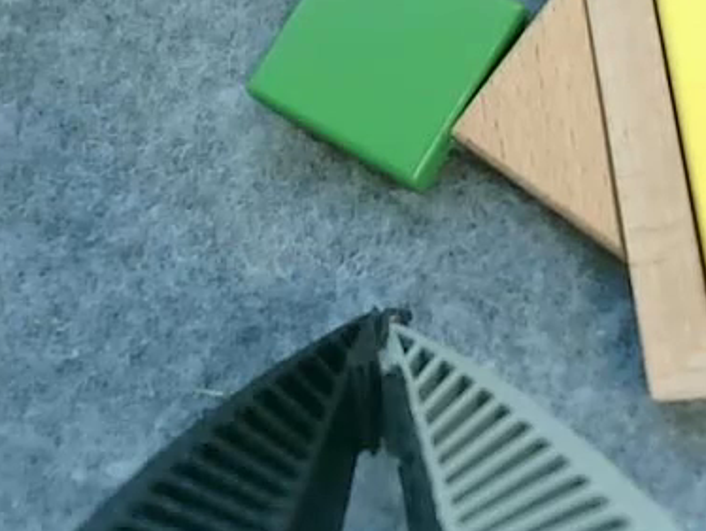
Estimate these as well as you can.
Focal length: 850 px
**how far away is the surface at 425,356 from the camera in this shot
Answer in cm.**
The camera is 12.1 cm from the surface at 425,356.

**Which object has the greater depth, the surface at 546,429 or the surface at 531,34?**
the surface at 531,34

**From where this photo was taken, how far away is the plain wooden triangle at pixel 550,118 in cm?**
Around 13.5 cm.

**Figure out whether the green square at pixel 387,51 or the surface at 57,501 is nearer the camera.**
Closer: the green square at pixel 387,51

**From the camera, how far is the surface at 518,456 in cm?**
About 9.7 cm from the camera.

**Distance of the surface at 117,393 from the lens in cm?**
Depth: 16.3 cm.

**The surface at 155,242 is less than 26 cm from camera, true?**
Yes.

